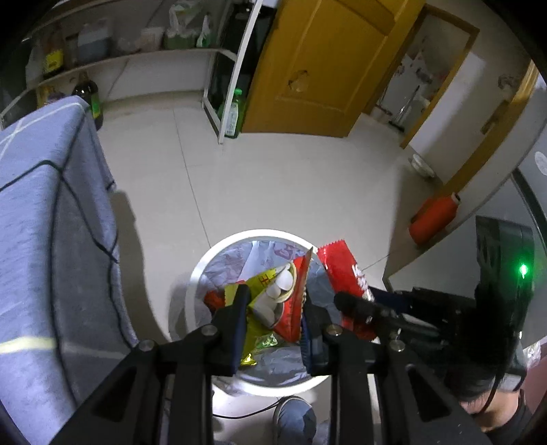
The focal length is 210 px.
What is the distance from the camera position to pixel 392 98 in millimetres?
2058

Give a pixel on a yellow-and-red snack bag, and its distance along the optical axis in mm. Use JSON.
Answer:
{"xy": [295, 313], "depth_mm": 97}

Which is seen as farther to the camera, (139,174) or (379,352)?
(139,174)

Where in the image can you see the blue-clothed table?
[37, 212]

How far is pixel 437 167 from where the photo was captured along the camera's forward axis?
157.3 cm

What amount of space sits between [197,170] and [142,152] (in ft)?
0.884

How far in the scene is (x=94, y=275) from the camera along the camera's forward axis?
167 mm

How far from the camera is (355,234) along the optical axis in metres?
0.783

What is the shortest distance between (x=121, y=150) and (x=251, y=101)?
2.004 ft

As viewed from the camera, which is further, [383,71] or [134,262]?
[383,71]

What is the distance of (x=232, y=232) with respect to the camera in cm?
62.2

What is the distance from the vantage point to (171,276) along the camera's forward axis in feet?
1.620

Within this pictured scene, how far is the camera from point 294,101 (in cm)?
89.3

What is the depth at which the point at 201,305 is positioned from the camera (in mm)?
265

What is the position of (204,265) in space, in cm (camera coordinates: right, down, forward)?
(-8.8, 4.0, 26.8)

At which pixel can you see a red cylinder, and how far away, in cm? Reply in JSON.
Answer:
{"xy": [434, 219], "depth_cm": 75.4}

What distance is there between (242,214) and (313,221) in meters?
0.259

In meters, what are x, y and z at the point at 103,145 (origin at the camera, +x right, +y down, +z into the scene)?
(-0.747, -0.398, 0.650)

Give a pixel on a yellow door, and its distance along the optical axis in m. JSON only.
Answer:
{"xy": [314, 71], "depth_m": 0.764}

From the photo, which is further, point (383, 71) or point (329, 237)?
point (383, 71)

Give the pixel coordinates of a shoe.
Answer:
[294, 418]

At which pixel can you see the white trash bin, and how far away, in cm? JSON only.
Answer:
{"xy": [201, 263], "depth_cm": 26.8}

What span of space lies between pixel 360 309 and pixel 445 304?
81 millimetres
